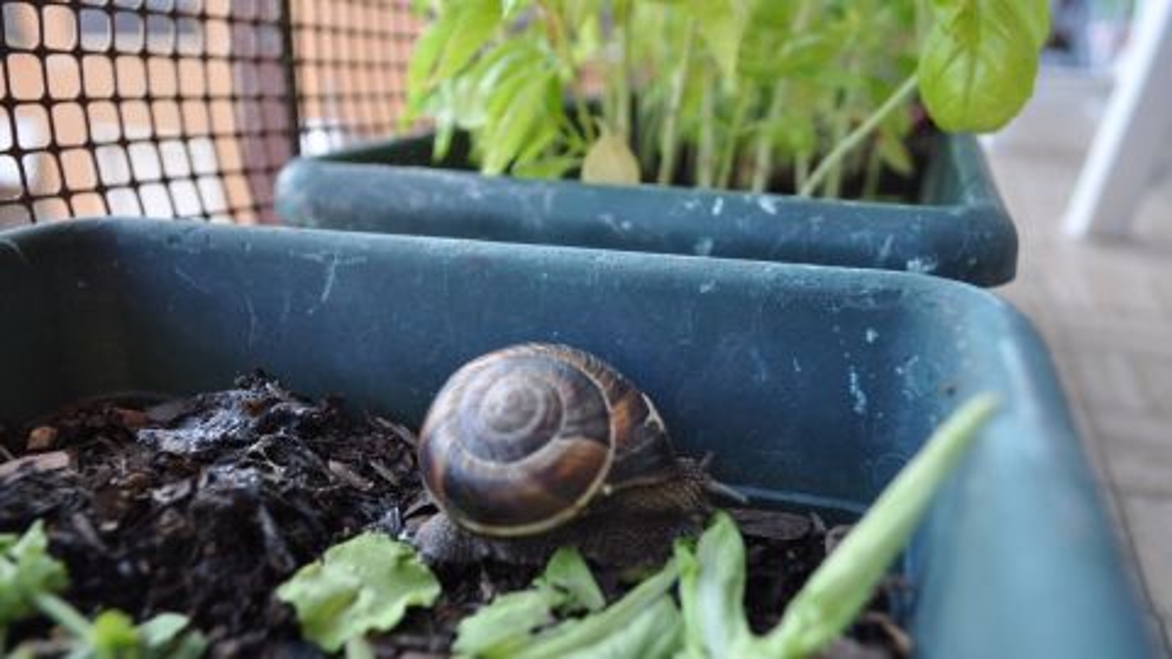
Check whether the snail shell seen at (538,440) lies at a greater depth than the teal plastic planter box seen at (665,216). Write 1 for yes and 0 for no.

0

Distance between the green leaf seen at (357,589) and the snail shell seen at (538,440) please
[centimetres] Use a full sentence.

The distance separating the green leaf seen at (357,589) and the snail shell seen at (538,440) is roughly 3.8 cm.

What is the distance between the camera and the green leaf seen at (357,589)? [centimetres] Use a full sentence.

From where the picture was taken, the green leaf seen at (357,589) is about 20.1 cm away.

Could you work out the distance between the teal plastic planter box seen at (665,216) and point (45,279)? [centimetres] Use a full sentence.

From the teal plastic planter box seen at (665,216) to point (45,279) it is 12.8 cm.

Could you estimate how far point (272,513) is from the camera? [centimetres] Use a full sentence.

The distance from the camera to point (272,513) is 21.0 cm.

